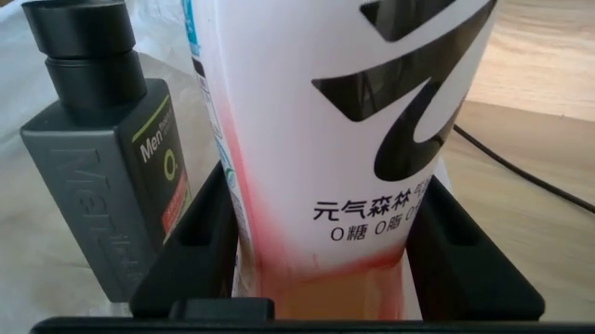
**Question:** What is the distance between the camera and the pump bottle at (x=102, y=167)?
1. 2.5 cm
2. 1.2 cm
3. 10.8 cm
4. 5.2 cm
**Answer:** 3

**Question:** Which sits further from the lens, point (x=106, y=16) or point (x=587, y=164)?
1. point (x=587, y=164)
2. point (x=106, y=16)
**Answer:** 1

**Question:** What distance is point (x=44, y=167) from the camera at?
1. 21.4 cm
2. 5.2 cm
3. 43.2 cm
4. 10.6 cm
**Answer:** 4

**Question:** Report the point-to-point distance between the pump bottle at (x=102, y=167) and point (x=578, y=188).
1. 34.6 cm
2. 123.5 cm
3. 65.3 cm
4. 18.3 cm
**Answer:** 1

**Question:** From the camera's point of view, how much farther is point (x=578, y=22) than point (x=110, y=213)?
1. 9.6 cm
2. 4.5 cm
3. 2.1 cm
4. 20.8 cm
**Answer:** 4

